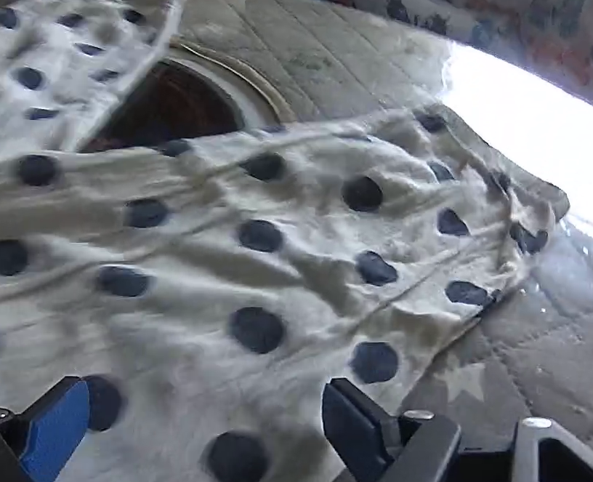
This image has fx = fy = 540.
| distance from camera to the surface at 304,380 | 18.7 centimetres. |
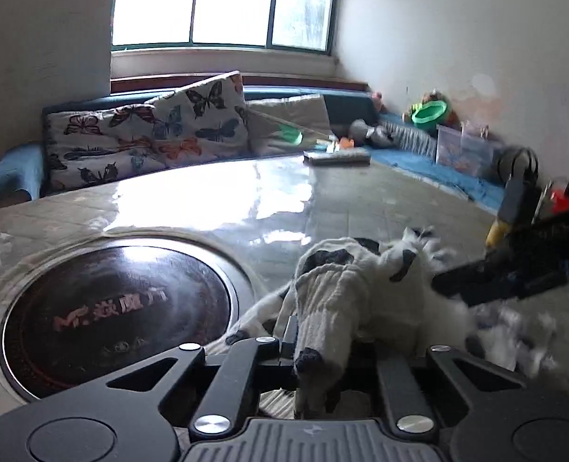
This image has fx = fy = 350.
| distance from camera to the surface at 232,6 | 248.7 centimetres. |
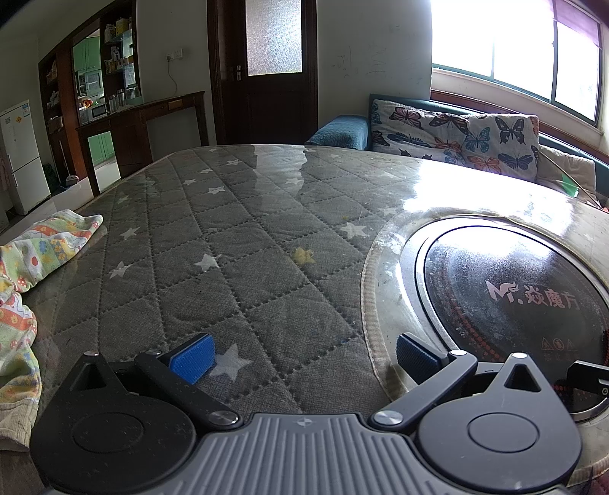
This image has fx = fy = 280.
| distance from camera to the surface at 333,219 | 27.8 centimetres. |
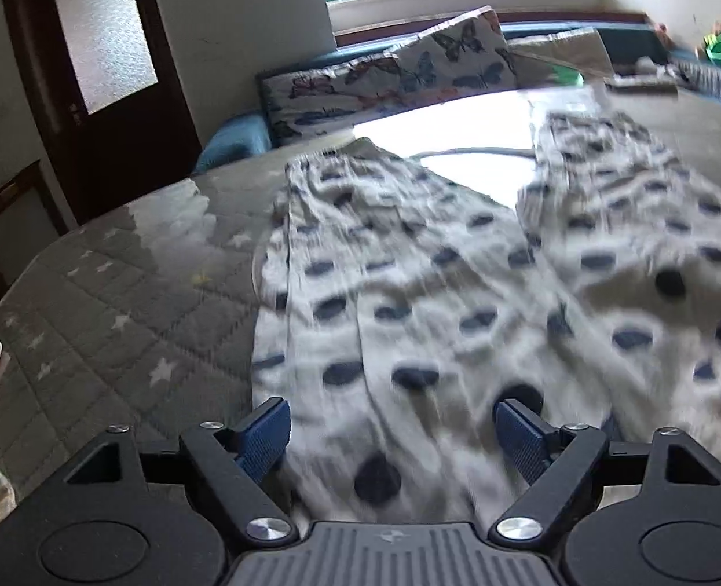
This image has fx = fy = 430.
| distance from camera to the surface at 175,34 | 170.5 centimetres. |
